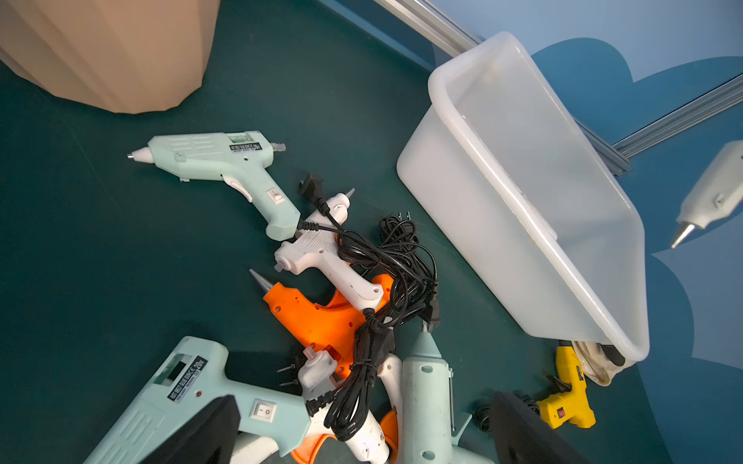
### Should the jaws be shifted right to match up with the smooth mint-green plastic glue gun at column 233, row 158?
no

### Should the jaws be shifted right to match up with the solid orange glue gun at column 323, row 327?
no

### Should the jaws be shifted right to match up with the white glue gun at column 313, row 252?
no

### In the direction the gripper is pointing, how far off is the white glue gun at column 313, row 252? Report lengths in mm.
around 148mm

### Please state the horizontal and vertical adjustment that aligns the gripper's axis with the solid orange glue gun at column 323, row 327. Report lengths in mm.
37mm to the left, then 70mm down

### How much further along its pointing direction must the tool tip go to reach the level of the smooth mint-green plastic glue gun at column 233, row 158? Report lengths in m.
around 0.176m

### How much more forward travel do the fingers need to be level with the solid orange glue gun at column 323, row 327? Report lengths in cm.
around 11.1cm

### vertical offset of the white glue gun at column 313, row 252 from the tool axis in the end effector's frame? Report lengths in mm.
20mm down

